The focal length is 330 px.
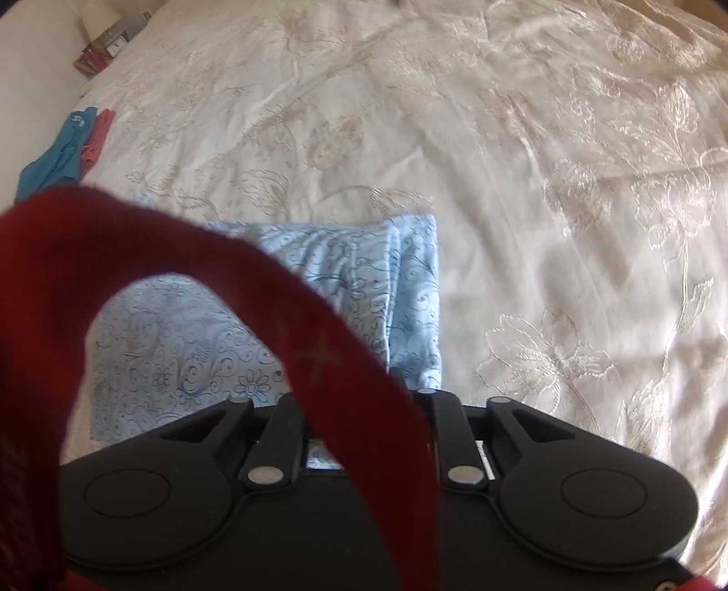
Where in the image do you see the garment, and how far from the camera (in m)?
[191, 345], 0.174 m

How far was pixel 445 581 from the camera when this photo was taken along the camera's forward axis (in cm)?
3.4

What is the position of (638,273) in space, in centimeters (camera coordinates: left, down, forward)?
(-17.6, -1.5, 16.7)

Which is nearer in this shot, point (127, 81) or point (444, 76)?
point (444, 76)

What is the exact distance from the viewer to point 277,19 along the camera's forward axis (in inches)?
16.67

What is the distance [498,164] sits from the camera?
0.713ft

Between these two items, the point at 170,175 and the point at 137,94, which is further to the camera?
the point at 137,94

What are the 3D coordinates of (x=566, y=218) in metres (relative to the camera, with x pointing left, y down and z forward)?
(-0.133, -0.052, 0.193)

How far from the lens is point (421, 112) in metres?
0.25

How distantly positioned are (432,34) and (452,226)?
0.898 ft

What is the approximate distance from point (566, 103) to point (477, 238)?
0.17 meters

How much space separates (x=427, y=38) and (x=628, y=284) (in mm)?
327

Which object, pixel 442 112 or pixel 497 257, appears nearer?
pixel 497 257

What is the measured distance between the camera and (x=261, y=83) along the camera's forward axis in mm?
331

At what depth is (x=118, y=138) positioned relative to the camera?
40.3 cm

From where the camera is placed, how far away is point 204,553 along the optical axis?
36 mm

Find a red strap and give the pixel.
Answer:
[318,355]

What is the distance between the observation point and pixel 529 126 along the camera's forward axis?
0.731 feet
